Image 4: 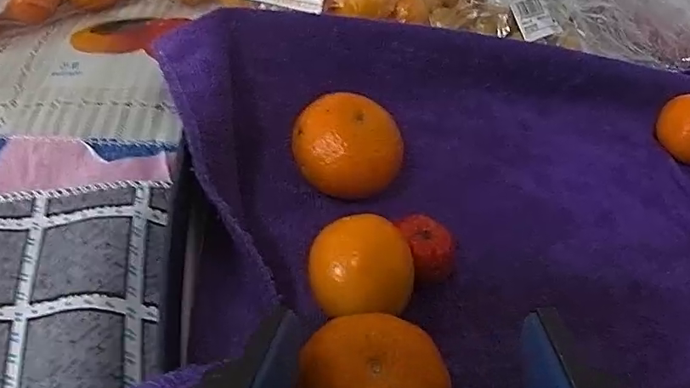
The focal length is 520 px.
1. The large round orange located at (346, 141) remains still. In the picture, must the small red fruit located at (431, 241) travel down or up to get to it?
up
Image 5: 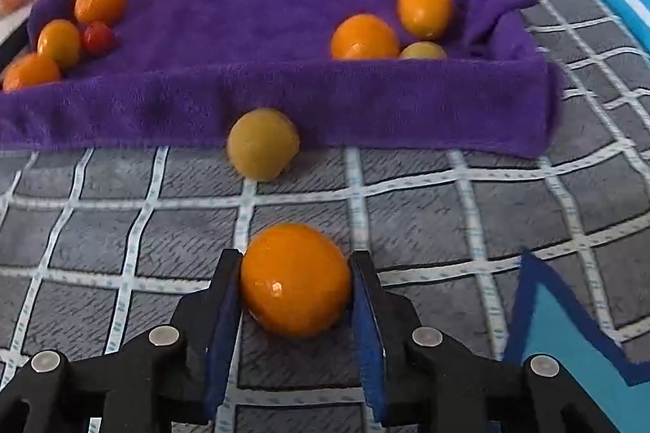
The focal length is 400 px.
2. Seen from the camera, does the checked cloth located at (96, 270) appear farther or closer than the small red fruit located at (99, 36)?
closer
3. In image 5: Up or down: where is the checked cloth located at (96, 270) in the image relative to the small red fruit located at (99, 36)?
down
